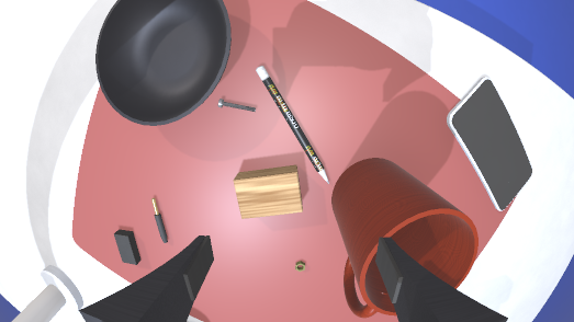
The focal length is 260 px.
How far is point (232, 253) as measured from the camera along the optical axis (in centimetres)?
25.8

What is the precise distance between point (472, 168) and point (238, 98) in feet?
0.809

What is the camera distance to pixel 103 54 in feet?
0.592

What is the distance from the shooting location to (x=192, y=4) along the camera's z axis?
18.9 cm

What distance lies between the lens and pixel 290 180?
0.692ft

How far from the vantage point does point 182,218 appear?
0.819 feet

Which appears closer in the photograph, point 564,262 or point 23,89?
point 23,89

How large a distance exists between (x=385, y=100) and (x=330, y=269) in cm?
18.1

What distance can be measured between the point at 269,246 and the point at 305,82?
16.2cm

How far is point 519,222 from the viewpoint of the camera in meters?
0.249

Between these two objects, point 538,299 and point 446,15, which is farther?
point 538,299

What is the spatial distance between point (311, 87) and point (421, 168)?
132mm

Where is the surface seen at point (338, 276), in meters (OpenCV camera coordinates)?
(0.055, 0.126, 0.263)

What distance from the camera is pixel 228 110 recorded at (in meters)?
0.222

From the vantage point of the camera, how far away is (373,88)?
21.5 cm

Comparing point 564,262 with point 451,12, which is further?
point 451,12

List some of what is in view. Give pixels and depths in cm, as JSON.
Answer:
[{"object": "bowl", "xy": [162, 48], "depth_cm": 20.5}, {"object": "block", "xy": [268, 192], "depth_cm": 21.4}, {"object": "plug", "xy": [159, 222], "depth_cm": 24.5}, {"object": "pen", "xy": [291, 121], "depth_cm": 21.6}, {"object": "bolt", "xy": [235, 105], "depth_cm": 21.6}, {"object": "mug", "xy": [383, 210], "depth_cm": 14.0}]

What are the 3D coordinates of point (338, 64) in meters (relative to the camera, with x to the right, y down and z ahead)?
(0.044, -0.083, 0.210)
